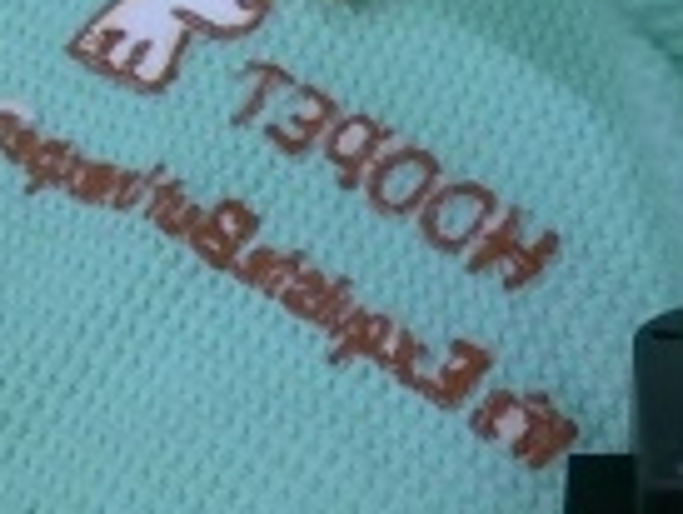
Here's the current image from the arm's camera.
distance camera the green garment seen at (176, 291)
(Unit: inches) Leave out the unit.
4

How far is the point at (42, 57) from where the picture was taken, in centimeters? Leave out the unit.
14

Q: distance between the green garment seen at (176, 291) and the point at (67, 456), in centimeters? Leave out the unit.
2

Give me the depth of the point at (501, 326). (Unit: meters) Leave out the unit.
0.10

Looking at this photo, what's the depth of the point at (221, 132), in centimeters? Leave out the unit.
12

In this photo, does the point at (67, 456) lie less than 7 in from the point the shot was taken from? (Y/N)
Y

